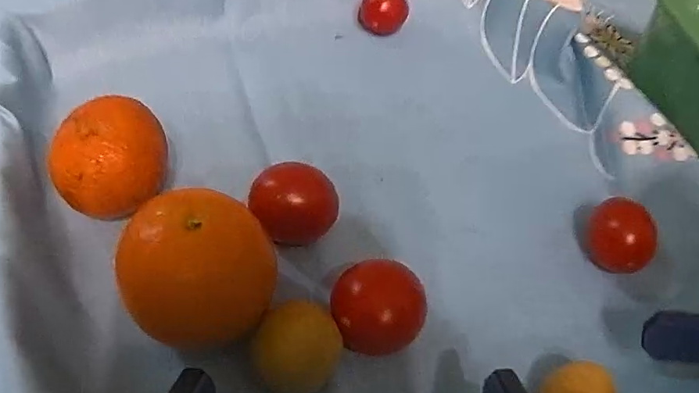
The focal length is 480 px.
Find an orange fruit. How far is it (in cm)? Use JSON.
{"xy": [196, 263], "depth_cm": 9.6}
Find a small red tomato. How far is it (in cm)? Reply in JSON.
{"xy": [292, 200], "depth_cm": 12.1}
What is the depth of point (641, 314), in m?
0.135
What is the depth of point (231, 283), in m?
0.099
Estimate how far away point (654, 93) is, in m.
0.187
